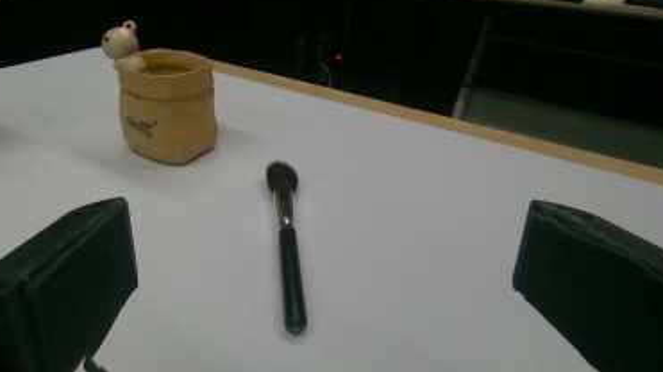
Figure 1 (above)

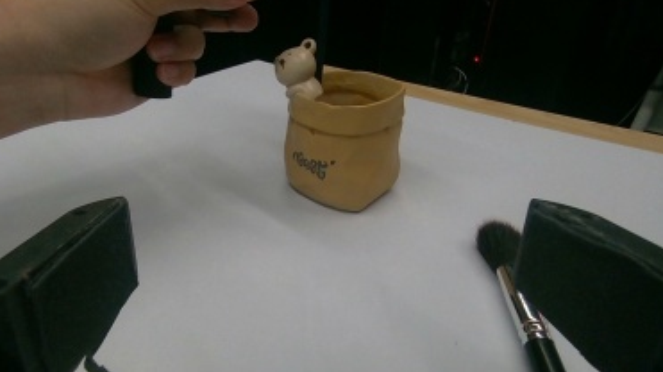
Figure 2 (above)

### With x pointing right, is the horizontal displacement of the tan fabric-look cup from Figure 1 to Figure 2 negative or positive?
Positive

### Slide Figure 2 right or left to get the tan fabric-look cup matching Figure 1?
Left

